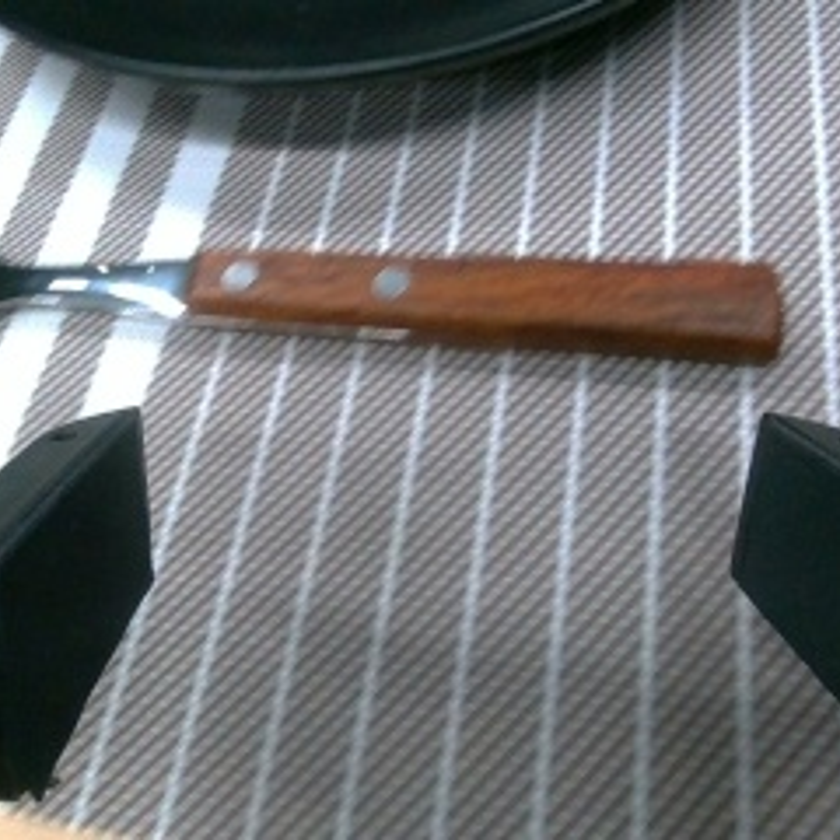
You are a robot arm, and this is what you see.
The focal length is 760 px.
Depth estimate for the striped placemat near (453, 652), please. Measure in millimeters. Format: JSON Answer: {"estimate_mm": 112}
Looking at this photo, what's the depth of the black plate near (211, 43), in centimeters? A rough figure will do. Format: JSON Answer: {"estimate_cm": 15}
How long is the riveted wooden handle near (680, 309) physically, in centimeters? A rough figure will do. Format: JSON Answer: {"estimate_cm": 10}
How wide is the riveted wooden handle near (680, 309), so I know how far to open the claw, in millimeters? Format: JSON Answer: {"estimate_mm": 14}
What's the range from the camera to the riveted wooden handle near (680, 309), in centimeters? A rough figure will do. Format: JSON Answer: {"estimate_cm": 12}
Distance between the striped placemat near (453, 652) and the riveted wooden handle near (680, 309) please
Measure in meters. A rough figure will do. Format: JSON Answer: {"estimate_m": 0.06}
